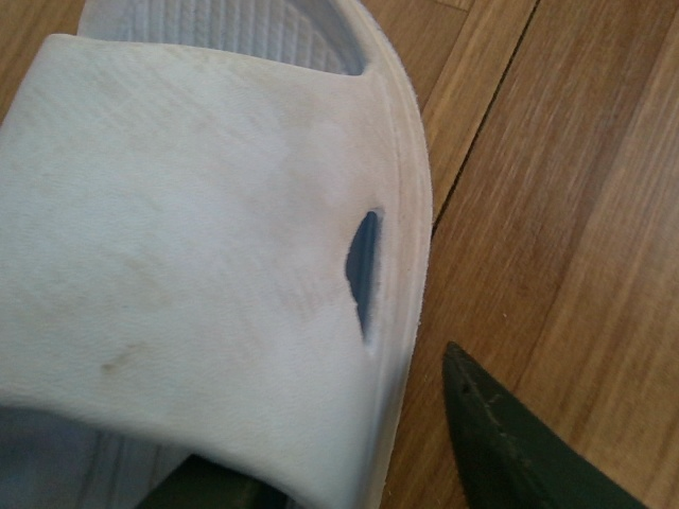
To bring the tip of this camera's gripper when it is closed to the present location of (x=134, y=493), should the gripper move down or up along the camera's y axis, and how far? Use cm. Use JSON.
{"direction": "down", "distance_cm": 3.3}

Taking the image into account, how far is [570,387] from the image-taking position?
10.3 cm

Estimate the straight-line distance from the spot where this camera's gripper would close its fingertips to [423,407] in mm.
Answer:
20

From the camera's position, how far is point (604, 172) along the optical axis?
11.0 cm

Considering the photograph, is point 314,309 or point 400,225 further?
point 400,225

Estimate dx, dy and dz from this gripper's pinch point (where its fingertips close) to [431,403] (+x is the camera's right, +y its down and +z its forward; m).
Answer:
(0.015, 0.013, 0.005)

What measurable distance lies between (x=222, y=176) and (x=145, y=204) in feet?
0.04

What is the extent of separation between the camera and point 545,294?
10.7cm

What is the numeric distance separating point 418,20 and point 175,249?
0.333ft

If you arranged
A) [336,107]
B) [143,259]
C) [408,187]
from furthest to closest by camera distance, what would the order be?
[408,187] → [336,107] → [143,259]

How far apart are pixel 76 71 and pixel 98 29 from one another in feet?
0.16

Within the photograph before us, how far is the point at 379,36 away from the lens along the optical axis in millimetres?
118

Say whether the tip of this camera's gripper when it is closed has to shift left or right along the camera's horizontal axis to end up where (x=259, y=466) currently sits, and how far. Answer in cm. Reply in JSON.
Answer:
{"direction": "left", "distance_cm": 1.9}

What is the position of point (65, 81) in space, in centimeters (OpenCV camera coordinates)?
(-4.7, -3.1, 7.2)

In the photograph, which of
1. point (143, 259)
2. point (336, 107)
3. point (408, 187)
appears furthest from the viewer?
point (408, 187)

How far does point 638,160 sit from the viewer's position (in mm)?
110

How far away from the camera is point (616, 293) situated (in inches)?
4.15

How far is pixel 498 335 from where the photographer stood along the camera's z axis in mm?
106

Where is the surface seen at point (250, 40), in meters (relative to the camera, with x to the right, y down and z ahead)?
(-0.021, -0.053, 0.102)

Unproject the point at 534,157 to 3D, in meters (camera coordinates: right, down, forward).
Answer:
(0.052, -0.027, 0.113)

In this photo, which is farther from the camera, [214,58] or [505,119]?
[505,119]

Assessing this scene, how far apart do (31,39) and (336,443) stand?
0.501ft

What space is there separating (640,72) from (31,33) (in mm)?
182

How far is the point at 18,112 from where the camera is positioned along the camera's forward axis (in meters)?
0.07

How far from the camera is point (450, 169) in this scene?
4.48 inches

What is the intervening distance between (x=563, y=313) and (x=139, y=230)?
0.10 meters

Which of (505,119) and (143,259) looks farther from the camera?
(505,119)
